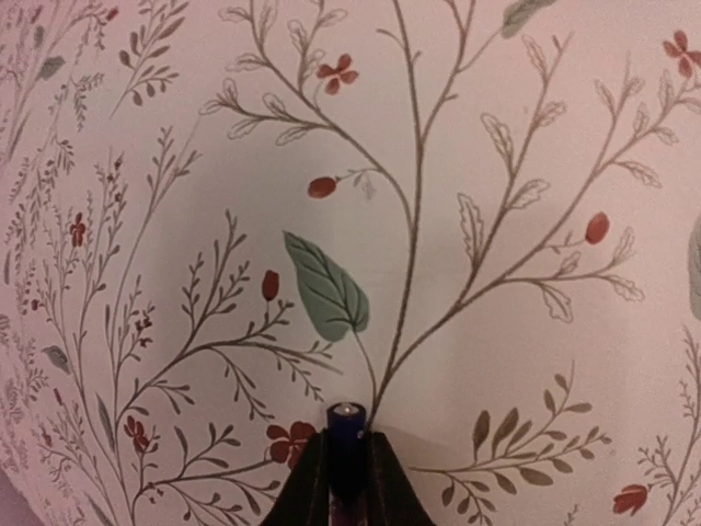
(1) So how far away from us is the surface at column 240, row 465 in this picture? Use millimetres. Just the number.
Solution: 110
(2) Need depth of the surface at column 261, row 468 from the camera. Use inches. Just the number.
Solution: 4.2
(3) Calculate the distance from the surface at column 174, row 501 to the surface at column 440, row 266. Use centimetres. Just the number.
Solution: 14.1
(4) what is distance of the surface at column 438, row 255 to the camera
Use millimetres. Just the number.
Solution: 89
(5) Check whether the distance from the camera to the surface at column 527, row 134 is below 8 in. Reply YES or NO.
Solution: YES
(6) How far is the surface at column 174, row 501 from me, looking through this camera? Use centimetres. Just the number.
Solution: 12.2
